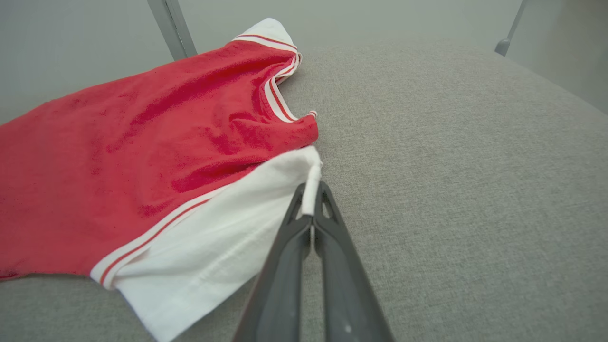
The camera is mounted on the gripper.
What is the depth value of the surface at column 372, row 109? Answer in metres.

0.24

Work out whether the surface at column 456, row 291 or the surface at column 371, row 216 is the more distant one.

surface at column 371, row 216

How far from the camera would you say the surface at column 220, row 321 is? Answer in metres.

0.13

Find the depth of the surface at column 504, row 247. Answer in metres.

0.14

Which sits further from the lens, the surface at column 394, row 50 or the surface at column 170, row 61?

surface at column 170, row 61

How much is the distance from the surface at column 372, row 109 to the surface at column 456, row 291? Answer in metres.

0.17

